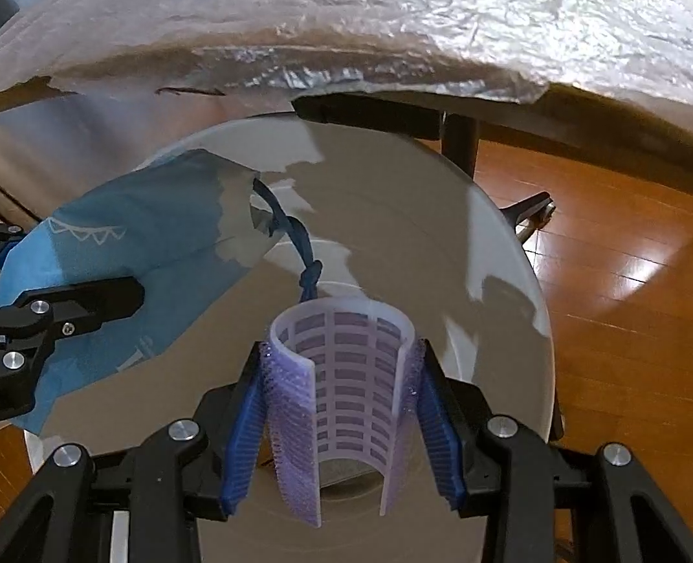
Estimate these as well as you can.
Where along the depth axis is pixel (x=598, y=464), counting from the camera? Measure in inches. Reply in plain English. From where the picture was taken, pixel (x=598, y=464) is about 2.5in away.
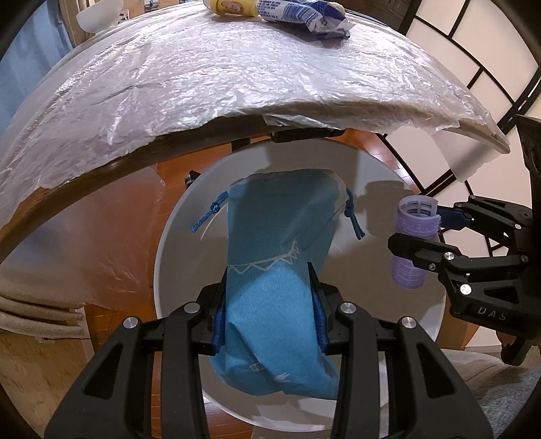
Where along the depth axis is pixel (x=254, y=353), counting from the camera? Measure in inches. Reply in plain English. From where the picture was taken, pixel (x=254, y=353) is about 2.4in away.
